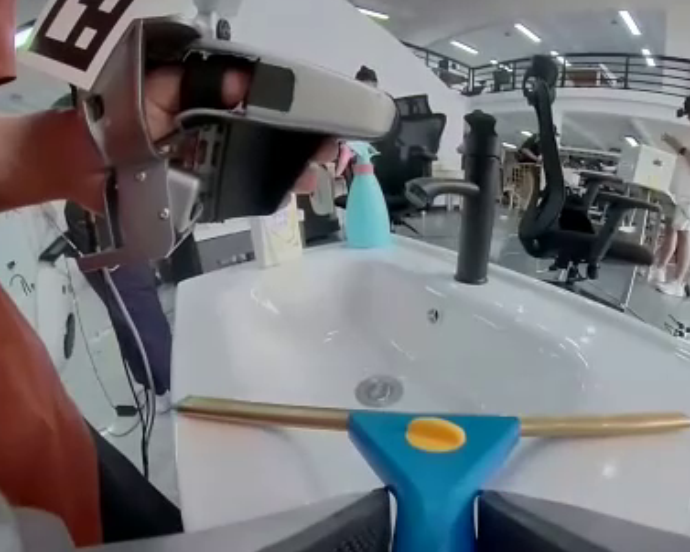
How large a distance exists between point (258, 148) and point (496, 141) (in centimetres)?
26.2

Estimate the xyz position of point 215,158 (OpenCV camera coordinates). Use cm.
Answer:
(-7.3, -6.7, 15.9)

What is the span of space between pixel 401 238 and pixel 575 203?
3.154 feet

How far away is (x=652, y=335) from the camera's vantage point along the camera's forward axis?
16.7 centimetres

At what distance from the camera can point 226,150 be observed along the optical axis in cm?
15.7

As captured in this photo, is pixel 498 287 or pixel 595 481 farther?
pixel 498 287

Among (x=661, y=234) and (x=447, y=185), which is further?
(x=661, y=234)

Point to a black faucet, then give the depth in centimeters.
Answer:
(476, 196), 30.8 centimeters

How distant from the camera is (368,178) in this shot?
1.724ft

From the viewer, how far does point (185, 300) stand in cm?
39.3

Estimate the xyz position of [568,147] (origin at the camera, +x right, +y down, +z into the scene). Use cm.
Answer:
(474.2, -335.9, 505.4)

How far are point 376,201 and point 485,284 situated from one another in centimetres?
27.9

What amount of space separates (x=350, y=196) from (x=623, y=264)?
110.0 cm

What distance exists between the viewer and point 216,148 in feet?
0.51

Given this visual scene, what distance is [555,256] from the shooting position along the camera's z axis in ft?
3.28

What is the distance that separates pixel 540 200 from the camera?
1.02m

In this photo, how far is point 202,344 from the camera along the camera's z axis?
28.2 cm
